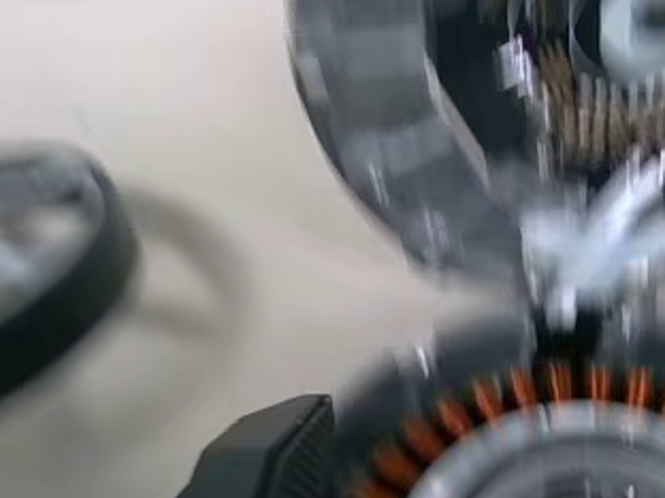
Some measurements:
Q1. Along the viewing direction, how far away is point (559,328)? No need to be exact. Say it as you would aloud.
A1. thirteen centimetres

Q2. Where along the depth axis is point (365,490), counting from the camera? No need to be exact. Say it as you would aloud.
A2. twelve centimetres

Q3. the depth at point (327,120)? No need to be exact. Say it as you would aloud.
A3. eleven centimetres

